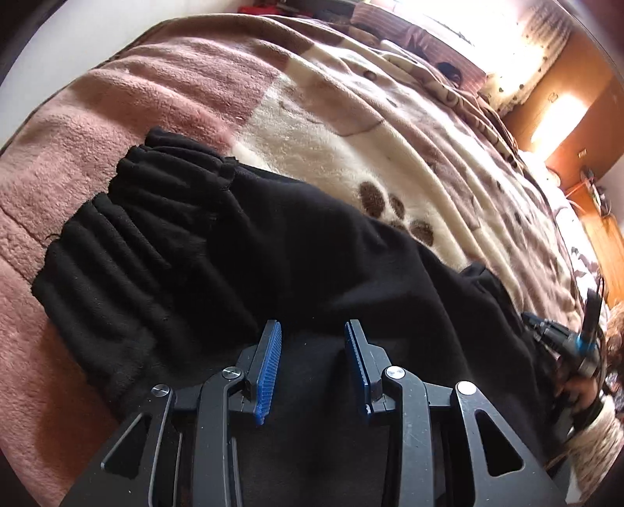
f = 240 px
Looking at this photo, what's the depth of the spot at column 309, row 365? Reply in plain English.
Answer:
It's 12.1 cm away.
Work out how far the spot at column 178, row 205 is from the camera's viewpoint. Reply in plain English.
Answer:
About 9.4 cm.
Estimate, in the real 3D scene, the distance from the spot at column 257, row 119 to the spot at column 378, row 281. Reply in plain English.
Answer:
The distance is about 19.1 cm.
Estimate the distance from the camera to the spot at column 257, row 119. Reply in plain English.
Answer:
The depth is 20.1 cm.
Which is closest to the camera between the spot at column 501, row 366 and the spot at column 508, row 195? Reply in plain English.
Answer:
The closer one is the spot at column 501, row 366.
